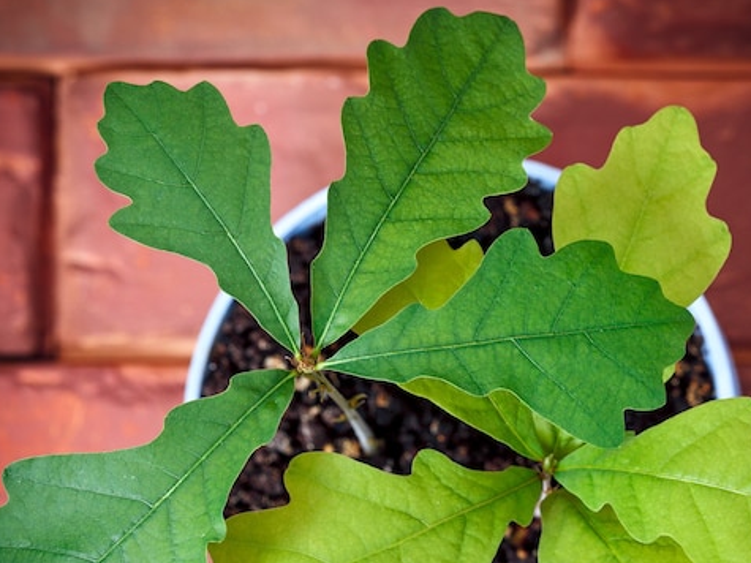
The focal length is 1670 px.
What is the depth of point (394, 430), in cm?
39.0
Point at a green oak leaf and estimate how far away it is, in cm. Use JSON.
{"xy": [538, 337], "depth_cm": 30.9}
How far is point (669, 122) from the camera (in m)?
0.336
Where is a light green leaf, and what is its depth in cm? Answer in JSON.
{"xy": [750, 497], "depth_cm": 31.8}
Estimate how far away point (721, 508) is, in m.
0.319
